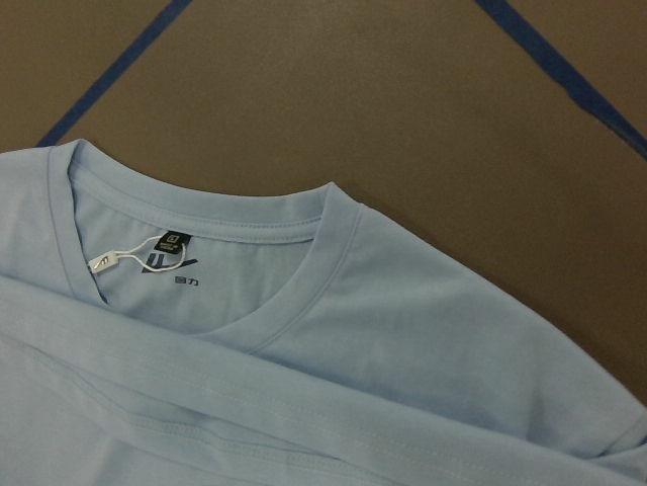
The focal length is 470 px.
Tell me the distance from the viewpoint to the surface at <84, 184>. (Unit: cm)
27.6 cm
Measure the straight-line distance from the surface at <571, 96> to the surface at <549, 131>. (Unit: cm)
1.8 cm
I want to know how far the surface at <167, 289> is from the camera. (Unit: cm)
26.0 cm
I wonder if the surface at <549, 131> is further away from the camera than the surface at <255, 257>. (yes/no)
no
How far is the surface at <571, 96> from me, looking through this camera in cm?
21.1 cm
